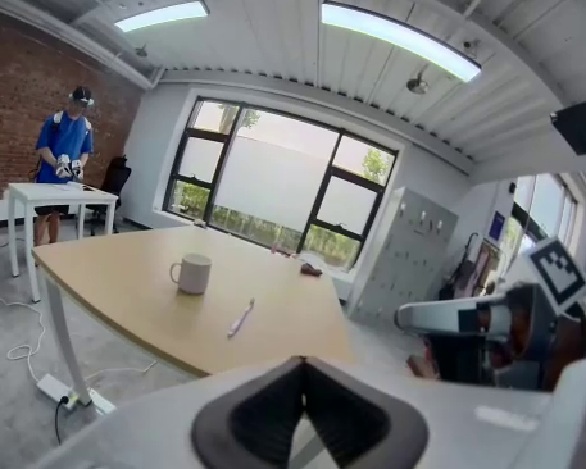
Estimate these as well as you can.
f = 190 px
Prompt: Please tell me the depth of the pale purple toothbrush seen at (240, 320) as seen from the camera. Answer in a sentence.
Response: I'd estimate 42cm.

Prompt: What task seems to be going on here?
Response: A person in the background seems to be operating handheld devices, perhaps to control a robot working at a table.

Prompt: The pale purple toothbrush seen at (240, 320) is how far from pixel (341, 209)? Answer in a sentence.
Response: It's about 269cm.

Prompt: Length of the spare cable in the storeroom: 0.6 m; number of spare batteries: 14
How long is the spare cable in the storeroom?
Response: The spare cable in the storeroom is 0.6 m long.

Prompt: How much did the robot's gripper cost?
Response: Can't tell from the photo.

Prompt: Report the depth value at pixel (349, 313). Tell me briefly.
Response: Estimated at 234cm.

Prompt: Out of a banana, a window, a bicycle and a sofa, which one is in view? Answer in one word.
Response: Window

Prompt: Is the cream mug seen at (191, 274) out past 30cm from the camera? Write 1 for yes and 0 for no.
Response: 1

